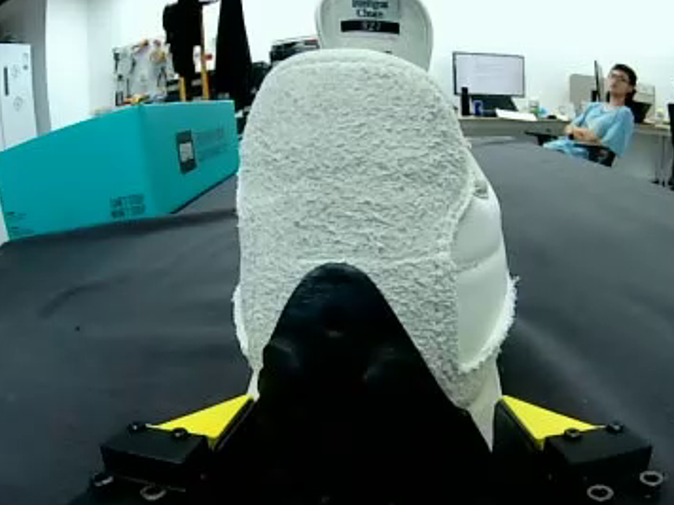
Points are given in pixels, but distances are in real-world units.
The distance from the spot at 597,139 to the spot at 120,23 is 394.7 cm.
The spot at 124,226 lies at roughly 43.6 cm from the camera.
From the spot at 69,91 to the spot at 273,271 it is 387.8 cm.
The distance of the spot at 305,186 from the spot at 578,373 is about 13.3 cm.
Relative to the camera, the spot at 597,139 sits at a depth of 190.0 cm.
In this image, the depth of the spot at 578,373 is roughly 13.6 cm.
